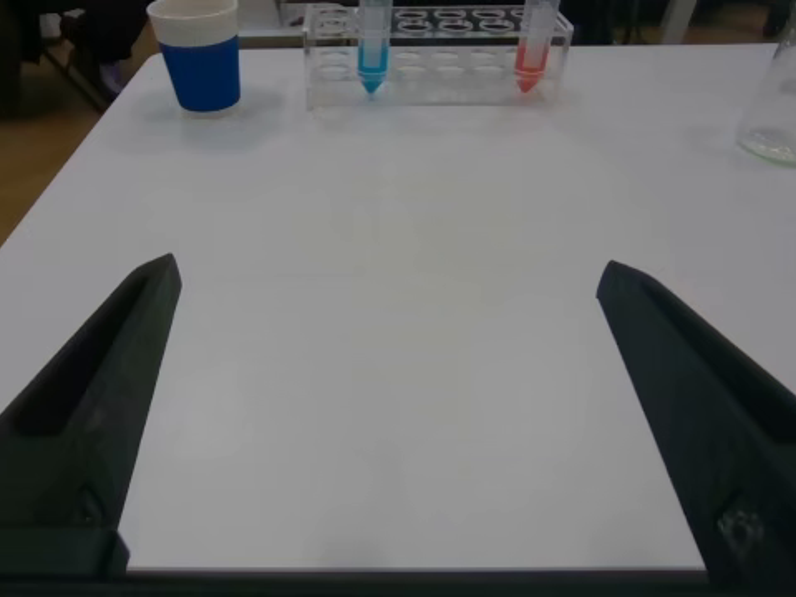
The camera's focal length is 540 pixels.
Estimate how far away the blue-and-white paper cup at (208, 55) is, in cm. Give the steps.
Real size ≈ 6.2 cm
Edges: (165, 57), (237, 54)
Apparent size = √((237 - 165)² + (57 - 54)²) = 72 px
Depth = focal length · real size / apparent size = 540 · 6.2 / 72 = 46.5 cm
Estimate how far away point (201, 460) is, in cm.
24.3
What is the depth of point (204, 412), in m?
0.261
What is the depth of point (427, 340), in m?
0.295
